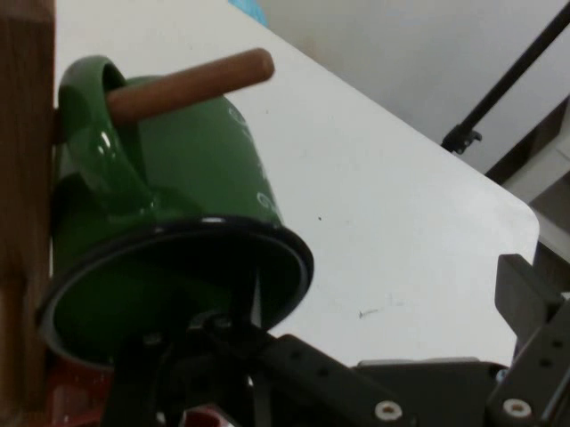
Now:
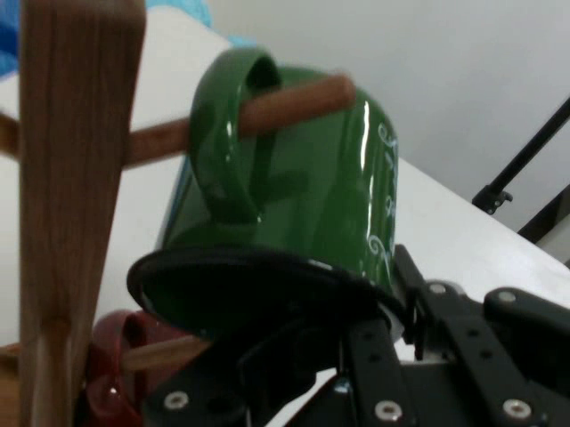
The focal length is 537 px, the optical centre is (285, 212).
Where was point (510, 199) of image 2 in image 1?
[479, 139]
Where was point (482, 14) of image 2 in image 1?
out of view
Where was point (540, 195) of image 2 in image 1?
[511, 133]
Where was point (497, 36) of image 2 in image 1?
out of view
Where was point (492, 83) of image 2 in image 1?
[466, 20]
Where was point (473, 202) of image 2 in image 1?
[442, 143]
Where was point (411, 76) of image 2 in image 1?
[386, 13]
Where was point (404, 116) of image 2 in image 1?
[380, 54]
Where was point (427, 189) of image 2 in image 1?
[396, 132]
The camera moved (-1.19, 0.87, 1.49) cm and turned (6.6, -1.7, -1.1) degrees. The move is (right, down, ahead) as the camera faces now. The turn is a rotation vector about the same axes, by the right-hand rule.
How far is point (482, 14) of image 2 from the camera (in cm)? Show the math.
Same point in image 1: out of view, so can't triangulate
Depth ≈ 84.7 cm
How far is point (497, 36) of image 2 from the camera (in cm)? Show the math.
Same point in image 1: out of view, so can't triangulate
Depth ≈ 86.1 cm
